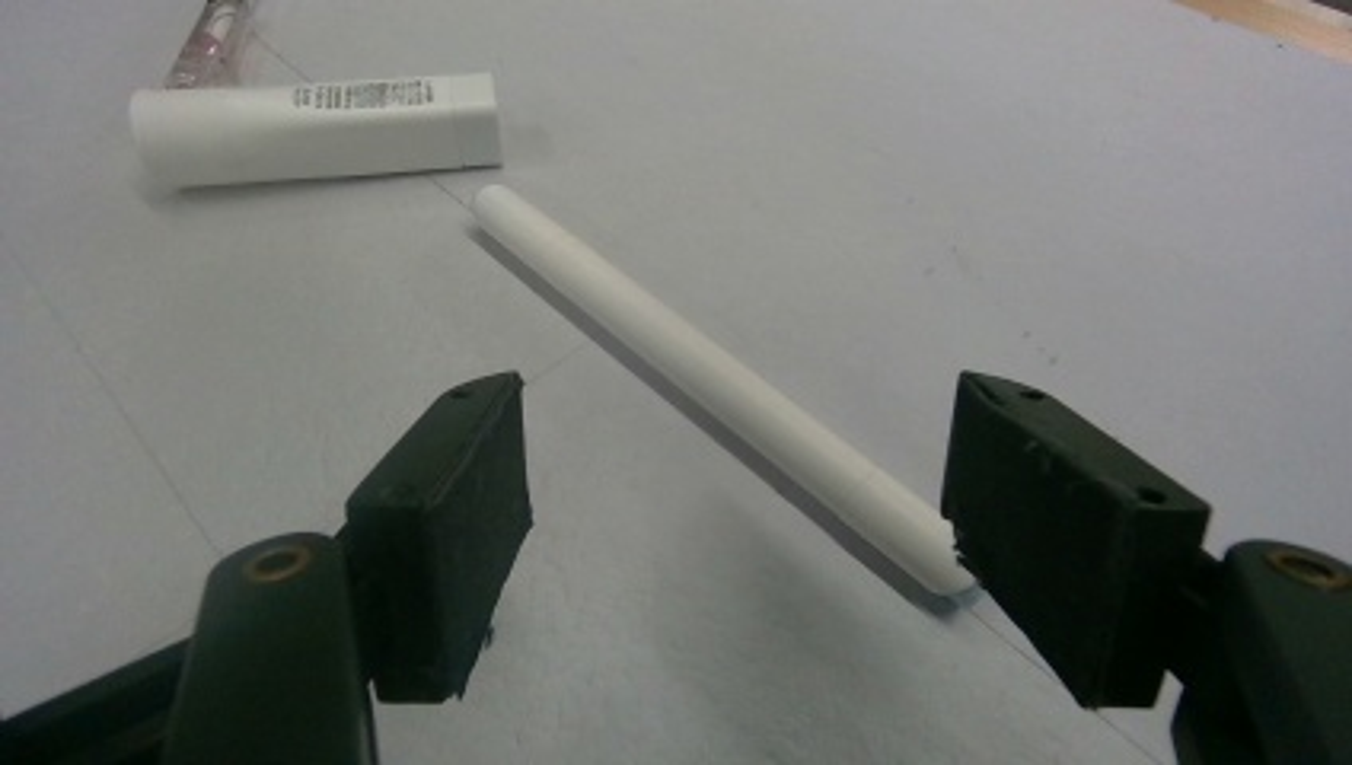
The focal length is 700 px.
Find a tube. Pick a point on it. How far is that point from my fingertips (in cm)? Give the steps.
Where the fingertips would meet: at (729, 422), depth ≈ 11.2 cm
Tube: at (307, 122), depth ≈ 17.6 cm
Ahead = object depth - fingertip depth = 17.6 - 11.2 = 6.4 cm
Right of the fingertips ≈ -10.3 cm
Down from the fingertips ≈ -7.3 cm
Distance = sqrt(ahead^2 + right^2 + down^2) = sqrt(6.4^2 + (-10.3)^2 + (-7.3)^2) = 14.2 cm
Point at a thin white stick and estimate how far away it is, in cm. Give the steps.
Pixel: (703, 374)
Edges: (485, 191), (972, 582)
Span in the image = sqrt((972 - 485)^2 + (582 - 191)^2) = 625 px
Real span ≈ 14.3 cm
Distance from the camera = focal length * real span / span in the image = 700 * 14.3 / 625 = 16.0 cm
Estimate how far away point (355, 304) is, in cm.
16.6
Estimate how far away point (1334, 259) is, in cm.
19.9
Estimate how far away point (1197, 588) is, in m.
0.067
